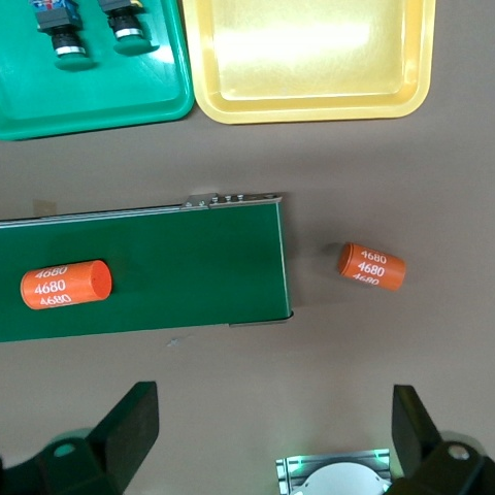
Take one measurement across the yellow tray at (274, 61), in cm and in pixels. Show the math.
Real size ≈ 26.5 cm
Edges: (191, 61), (430, 61)
Size in the image = 430 - 191 = 239 px
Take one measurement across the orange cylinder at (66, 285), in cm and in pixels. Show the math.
Real size ≈ 4.5 cm
Edges: (63, 266), (69, 304)
Size in the image = √((69 - 63)² + (304 - 266)²) = 38 px
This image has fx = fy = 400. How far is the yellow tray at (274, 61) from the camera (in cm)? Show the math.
Depth = focal length · real size / size in the image = 400 · 26.5 / 239 = 44.4 cm
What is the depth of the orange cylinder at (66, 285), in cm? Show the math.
Depth = focal length · real size / size in the image = 400 · 4.5 / 38 = 47.4 cm
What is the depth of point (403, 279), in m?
0.568
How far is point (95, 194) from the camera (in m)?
0.510
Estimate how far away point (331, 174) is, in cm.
51.0
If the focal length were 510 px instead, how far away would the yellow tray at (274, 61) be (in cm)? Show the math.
Depth = focal length · real size / size in the image = 510 · 26.5 / 239 = 56.5 cm
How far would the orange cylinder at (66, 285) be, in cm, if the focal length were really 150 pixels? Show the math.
Depth = focal length · real size / size in the image = 150 · 4.5 / 38 = 17.8 cm
